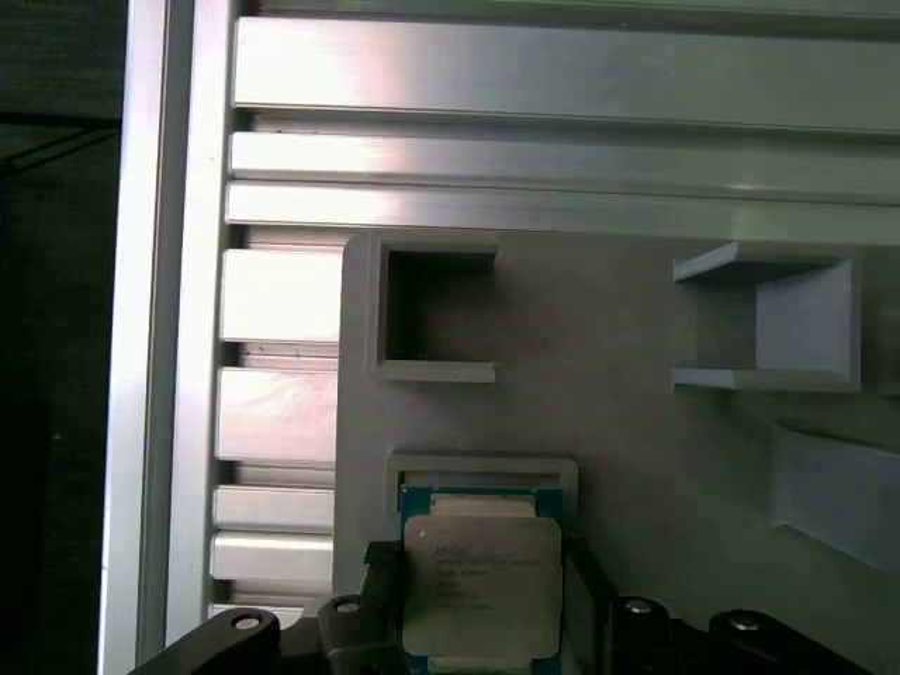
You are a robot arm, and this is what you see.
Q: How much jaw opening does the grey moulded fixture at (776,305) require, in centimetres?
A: That'd be about 4.7 centimetres.
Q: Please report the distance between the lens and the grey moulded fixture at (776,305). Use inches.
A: The camera is 6.6 inches from the grey moulded fixture at (776,305).
